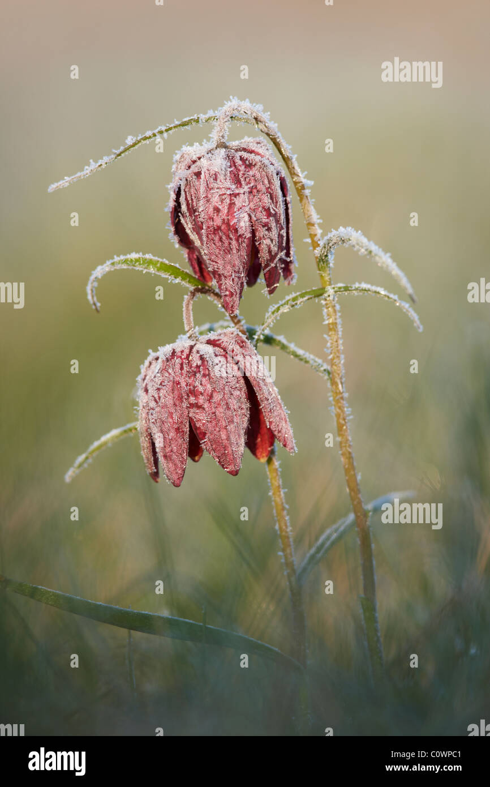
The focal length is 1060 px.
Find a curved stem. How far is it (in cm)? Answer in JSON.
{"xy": [334, 381], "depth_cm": 24.3}
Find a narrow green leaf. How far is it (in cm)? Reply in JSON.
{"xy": [130, 148], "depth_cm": 23.6}
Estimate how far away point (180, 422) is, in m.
0.231
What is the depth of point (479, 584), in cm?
26.1
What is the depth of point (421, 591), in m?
0.283
